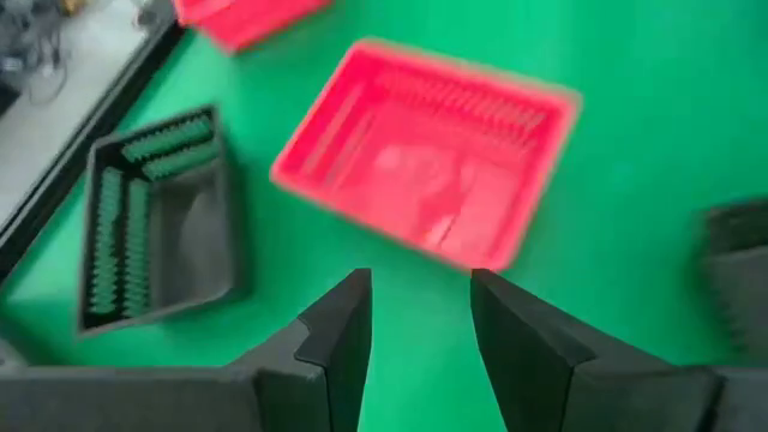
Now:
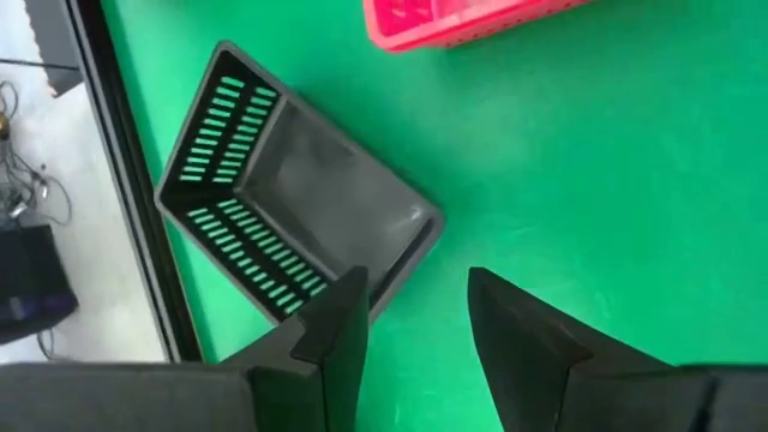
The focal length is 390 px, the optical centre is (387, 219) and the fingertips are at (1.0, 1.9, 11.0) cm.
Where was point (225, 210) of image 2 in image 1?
[130, 189]
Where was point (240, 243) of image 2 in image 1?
[116, 217]
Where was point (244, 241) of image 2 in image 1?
[119, 218]
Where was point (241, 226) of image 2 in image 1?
[130, 207]
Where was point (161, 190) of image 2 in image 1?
[103, 146]
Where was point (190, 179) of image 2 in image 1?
[126, 155]
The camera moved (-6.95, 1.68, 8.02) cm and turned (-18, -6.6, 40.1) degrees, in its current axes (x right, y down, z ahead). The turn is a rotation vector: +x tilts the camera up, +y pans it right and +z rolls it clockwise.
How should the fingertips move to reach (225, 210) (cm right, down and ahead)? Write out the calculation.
Same point in image 1: (130, 189)
Lens distortion: small
Corrected for the turn = (130, 189) rotated by (18, 6.6, -40.1) degrees = (185, 229)
Parallax in x = 185 - 225 = -40 px
Pixels from centre = 185 - 387 = -202 px
Depth = (focal length · move right - pixels from centre · move ahead) / parallax = (390 · (-6.95) - (-202) · 8.02) / (-40) = (-2710.5 - (-1620.04)) / (-40) = -1090.46 / (-40) = 27.3 cm
Right of the camera = (x - centre x) · depth / focal length = (225 - 387) · 27.3 / 390 = -11.3 cm
Down from the camera = (y - centre y) · depth / focal length = (210 - 219) · 27.3 / 390 = -0.6 cm
Offset = (right, down, depth) - fingertips = (-11.3, -0.6, 27.3) - (1.0, 1.9, 11.0) = (-12.3, -2.5, 16.3) cm
Between the fingers? no
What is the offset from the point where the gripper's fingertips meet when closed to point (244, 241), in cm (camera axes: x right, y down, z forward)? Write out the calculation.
Same point in image 1: (119, 218)
Lens distortion: small
Corrected for the turn = (119, 218) rotated by (18, 6.6, -40.1) degrees = (199, 254)
Parallax in x = 199 - 244 = -45 px
Pixels from centre = 199 - 387 = -188 px
Depth = (focal length · move right - pixels from centre · move ahead) / parallax = (390 · (-6.95) - (-188) · 8.02) / (-45) = (-2710.5 - (-1507.76)) / (-45) = -1202.74 / (-45) = 26.7 cm
Right of the camera = (x - centre x) · depth / focal length = (244 - 387) · 26.7 / 390 = -9.8 cm
Down from the camera = (y - centre y) · depth / focal length = (241 - 219) · 26.7 / 390 = 1.5 cm
Offset = (right, down, depth) - fingertips = (-9.8, 1.5, 26.7) - (1.0, 1.9, 11.0) = (-10.8, -0.4, 15.7) cm
Between the fingers? no
